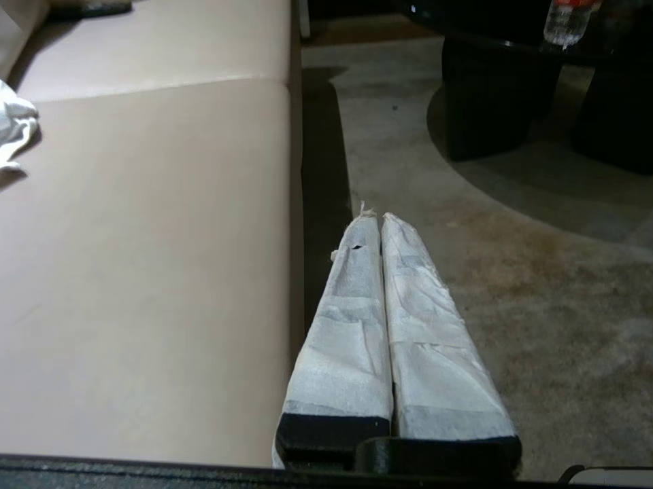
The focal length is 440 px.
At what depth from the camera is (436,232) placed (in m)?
1.052

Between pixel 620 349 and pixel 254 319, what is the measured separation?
2.461 feet

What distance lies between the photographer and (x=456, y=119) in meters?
1.144

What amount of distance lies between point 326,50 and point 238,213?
1.619 metres

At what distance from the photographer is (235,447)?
309mm

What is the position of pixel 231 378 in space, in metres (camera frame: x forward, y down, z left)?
(0.345, 0.106, 0.074)

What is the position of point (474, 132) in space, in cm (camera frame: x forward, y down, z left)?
(116.6, -29.9, -39.5)

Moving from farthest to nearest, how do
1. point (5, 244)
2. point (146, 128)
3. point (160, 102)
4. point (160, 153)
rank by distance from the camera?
point (160, 102)
point (146, 128)
point (160, 153)
point (5, 244)

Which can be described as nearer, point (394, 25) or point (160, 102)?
point (160, 102)

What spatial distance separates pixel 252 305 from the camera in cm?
39.5

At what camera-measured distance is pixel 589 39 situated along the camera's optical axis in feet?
2.473

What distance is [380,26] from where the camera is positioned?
6.670ft

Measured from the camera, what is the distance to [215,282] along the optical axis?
41.3cm

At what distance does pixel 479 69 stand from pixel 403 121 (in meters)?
0.420

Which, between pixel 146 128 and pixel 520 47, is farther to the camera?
pixel 520 47

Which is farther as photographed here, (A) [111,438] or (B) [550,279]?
(B) [550,279]

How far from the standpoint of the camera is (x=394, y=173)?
1.232 meters

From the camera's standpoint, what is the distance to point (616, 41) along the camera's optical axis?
2.417ft

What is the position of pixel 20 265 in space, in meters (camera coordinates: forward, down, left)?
(0.440, 0.021, 0.303)

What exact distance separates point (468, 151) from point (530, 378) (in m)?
0.669

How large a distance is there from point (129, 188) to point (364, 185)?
0.768 meters

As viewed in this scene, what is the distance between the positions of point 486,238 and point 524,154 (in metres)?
0.383

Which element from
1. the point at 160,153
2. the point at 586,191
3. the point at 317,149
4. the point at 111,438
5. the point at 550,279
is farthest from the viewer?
the point at 317,149
